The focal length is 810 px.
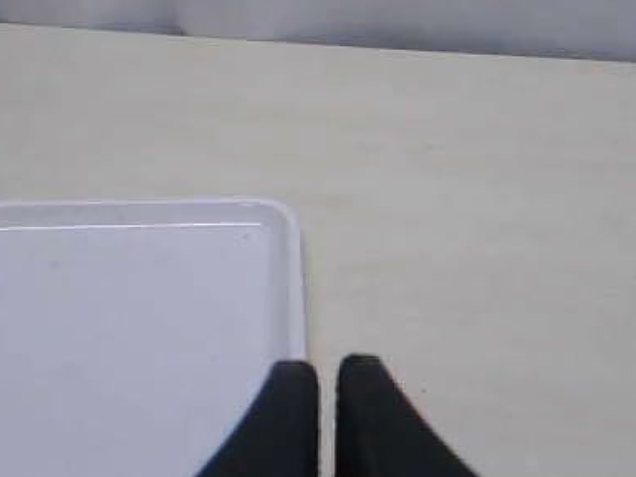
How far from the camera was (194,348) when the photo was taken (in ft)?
1.315

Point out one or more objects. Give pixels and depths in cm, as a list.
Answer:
- tray [19,391]: 37.7 cm

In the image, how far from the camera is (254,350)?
15.75 inches

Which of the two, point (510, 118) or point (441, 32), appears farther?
point (441, 32)

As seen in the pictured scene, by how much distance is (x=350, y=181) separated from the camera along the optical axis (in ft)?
1.739

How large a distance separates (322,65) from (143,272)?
304 mm

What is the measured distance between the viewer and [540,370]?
392 mm

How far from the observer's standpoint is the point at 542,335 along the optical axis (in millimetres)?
411

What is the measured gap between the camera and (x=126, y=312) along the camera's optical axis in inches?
16.61

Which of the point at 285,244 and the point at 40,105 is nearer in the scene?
the point at 285,244

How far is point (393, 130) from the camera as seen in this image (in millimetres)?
588

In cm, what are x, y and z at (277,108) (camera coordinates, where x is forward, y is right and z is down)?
(61.7, -3.1, -9.9)

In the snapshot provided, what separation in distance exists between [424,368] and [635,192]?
0.715 ft

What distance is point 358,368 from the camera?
0.370 feet

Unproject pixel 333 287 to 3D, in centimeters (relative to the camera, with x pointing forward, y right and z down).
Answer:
(44.0, 0.8, 2.6)

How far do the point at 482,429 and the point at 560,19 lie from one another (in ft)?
1.477

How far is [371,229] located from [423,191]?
0.056 metres
